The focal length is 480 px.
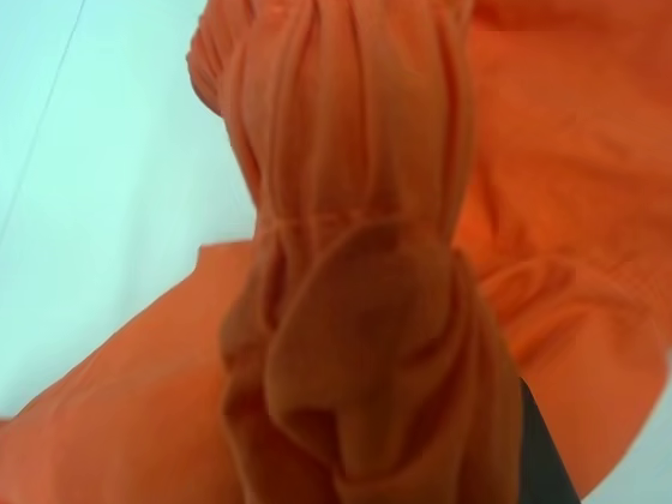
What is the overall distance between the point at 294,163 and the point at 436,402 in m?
0.038

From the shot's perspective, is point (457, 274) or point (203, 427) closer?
point (457, 274)

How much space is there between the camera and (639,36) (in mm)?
155

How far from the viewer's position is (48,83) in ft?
0.908

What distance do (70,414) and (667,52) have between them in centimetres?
22.3

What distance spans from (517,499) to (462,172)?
46 millimetres

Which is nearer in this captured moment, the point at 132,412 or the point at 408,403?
the point at 408,403

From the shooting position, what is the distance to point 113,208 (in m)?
0.243

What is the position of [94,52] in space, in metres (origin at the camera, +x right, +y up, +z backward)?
(-0.146, 0.121, -0.285)

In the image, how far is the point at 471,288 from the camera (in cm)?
6.3

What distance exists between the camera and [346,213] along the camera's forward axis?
6.2cm

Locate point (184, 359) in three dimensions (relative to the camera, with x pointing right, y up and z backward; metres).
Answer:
(-0.047, -0.034, -0.150)

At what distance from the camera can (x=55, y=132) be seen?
26.8 cm

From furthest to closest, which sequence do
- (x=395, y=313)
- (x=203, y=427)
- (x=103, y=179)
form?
1. (x=103, y=179)
2. (x=203, y=427)
3. (x=395, y=313)

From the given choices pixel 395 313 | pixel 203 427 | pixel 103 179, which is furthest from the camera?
pixel 103 179

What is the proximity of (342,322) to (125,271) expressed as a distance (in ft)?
0.657

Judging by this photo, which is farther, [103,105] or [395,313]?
[103,105]

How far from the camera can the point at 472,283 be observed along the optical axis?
0.064 m

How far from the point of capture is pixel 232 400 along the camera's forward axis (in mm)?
70

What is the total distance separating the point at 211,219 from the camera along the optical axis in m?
0.229

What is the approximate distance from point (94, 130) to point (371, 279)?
0.844 ft

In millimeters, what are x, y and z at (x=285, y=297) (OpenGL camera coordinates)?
(-7, -6, -62)
